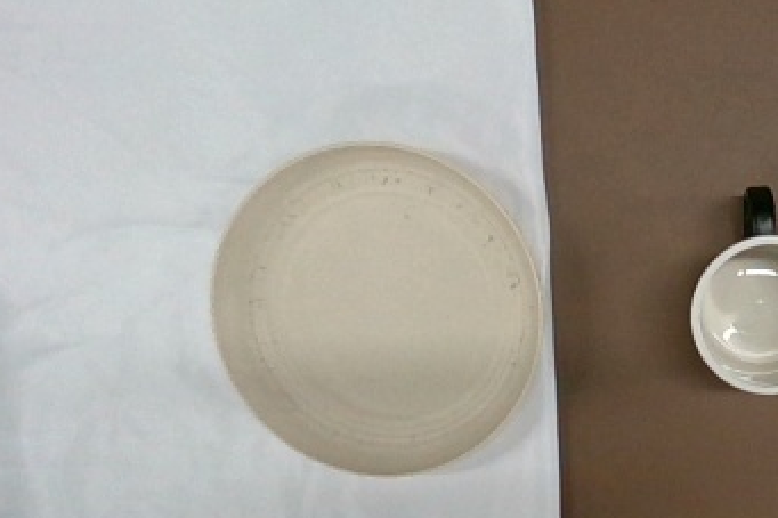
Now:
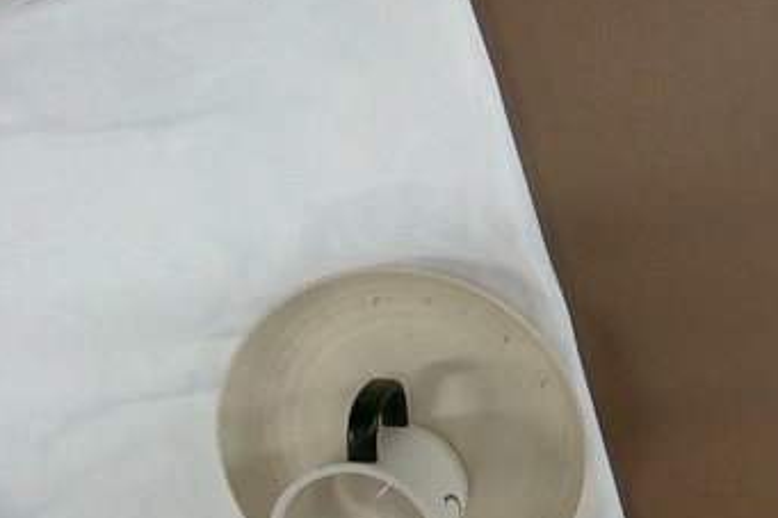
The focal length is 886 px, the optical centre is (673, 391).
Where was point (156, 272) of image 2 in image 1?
[198, 113]
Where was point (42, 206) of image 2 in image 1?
[114, 33]
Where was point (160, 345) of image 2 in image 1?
[183, 179]
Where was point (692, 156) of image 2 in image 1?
[685, 117]
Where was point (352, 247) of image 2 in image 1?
[376, 129]
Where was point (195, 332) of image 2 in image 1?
[217, 173]
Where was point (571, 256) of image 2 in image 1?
[563, 180]
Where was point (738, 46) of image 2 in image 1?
[742, 33]
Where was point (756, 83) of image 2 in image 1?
[752, 67]
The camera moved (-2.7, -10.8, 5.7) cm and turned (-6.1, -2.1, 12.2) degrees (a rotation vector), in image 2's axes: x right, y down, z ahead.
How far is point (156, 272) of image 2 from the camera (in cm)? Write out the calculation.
Same point in image 1: (198, 113)
Lens distortion: small
Without the rotation = (198, 113) rotated by (6.1, 2.1, -12.2) degrees = (166, 120)
Shift in y = 120 − 272 = -152 px
Pixels from centre = 120 − 391 = -271 px
Depth = (focal length × move down − pixels from centre × move ahead) / shift = (886 × (-10.8) − (-271) × 5.7) / (-152) = (-9568.8 − (-1544.7)) / (-152) = -8024.1 / (-152) = 52.8 cm
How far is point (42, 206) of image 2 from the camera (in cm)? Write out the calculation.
Same point in image 1: (114, 33)
Lens distortion: too large to triangulate
Estimated depth ≈ 51.7 cm
